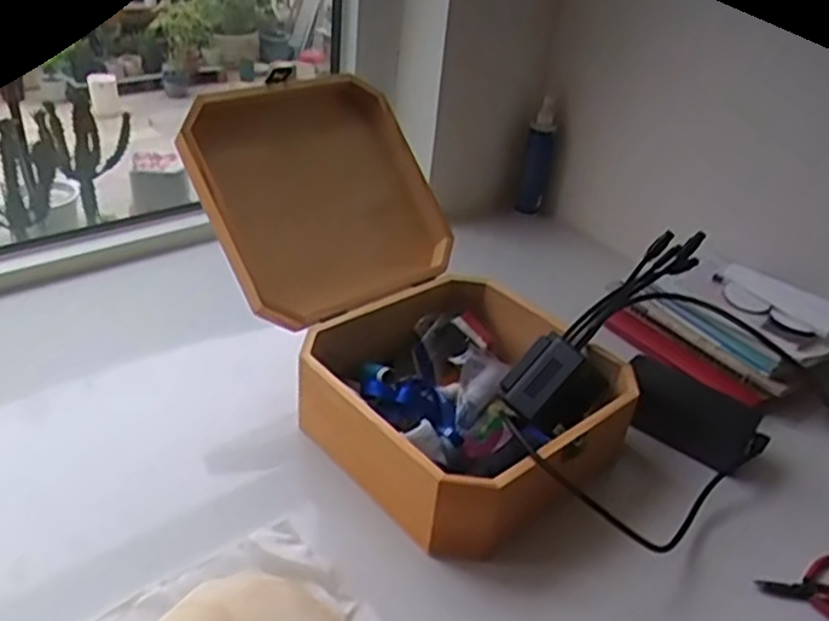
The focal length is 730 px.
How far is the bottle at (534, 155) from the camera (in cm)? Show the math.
Edge pixels: (549, 95), (527, 214)
Real span ≈ 18.3 cm
Span in pixels = √((549 − 527)² + (214 − 95)²) = 121 px
Depth = focal length × real span / span in pixels = 730 × 18.3 / 121 = 110.4 cm
